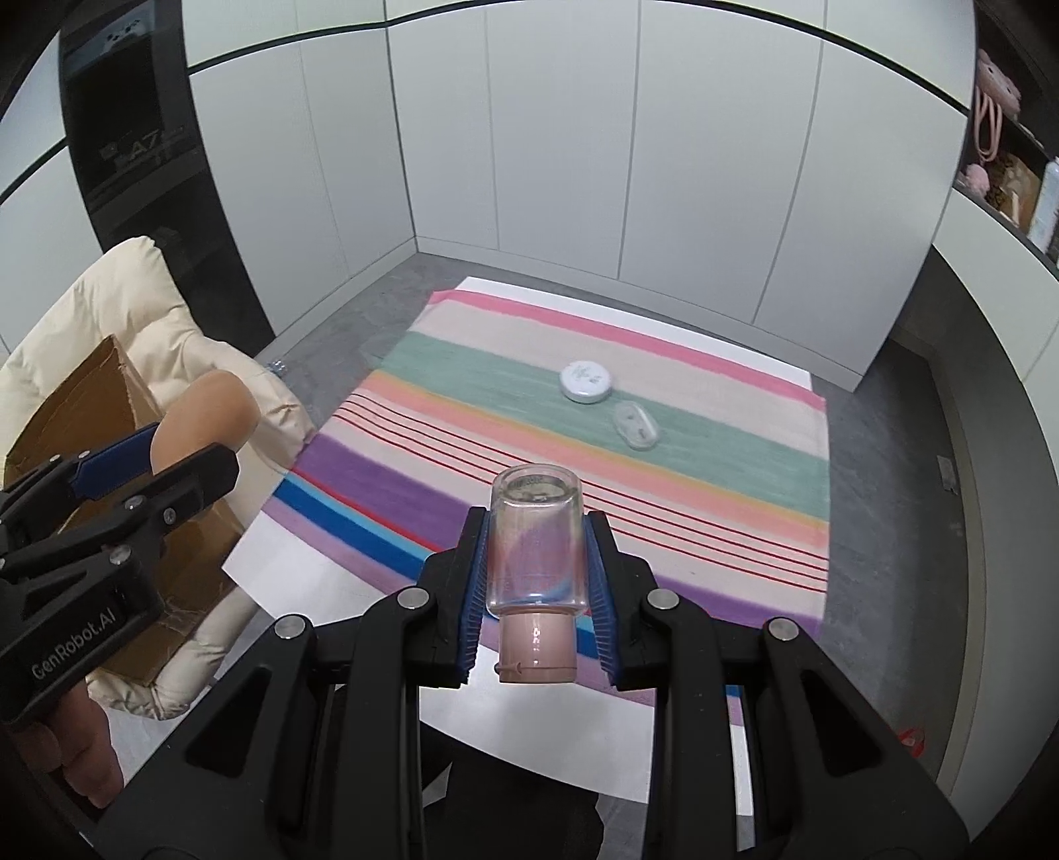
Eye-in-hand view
How many inches is the white round compact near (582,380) from the camera along each axis? The axes are x right, y down, z forward; give signed x, y, z. Answer: (2.3, -1.6, 17.8)
